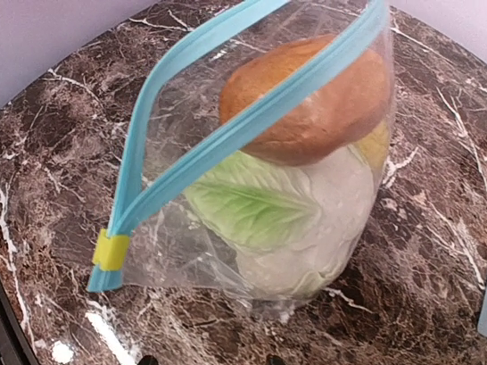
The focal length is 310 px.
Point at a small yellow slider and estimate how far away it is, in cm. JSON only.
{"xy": [111, 250], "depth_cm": 10.9}
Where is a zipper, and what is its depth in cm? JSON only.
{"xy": [272, 112], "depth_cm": 9.4}
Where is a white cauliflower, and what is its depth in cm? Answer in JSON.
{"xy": [326, 222], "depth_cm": 15.7}
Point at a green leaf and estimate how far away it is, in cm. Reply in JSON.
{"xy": [245, 202], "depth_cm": 15.2}
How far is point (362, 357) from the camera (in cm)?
19.5
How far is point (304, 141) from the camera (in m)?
0.117
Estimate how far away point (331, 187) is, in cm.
14.8
